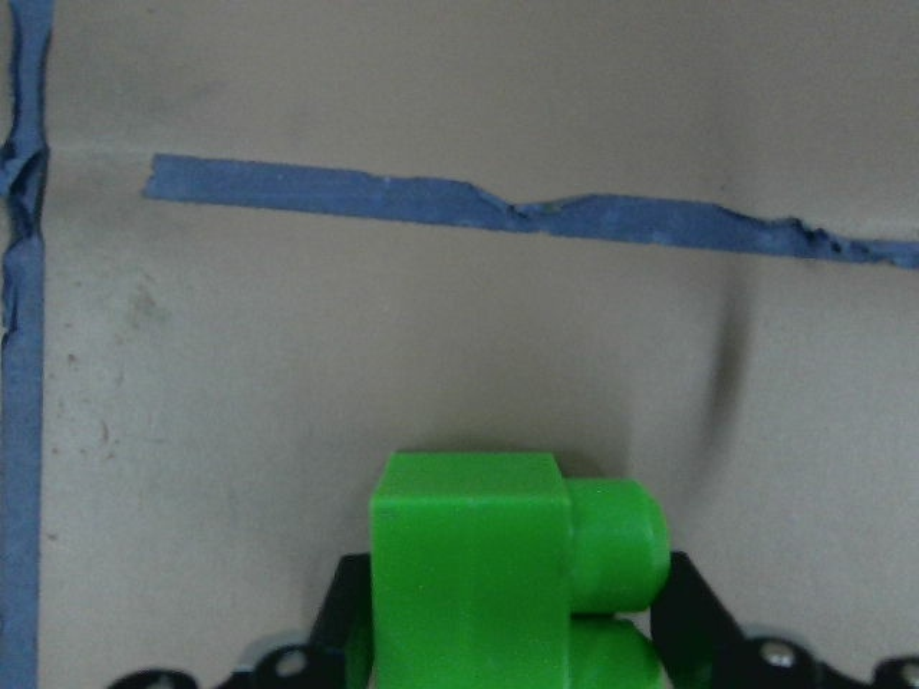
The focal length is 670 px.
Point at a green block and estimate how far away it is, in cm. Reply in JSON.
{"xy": [493, 546], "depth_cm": 12.3}
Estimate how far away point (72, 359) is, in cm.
15.6
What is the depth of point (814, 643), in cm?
15.8
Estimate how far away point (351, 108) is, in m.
0.148
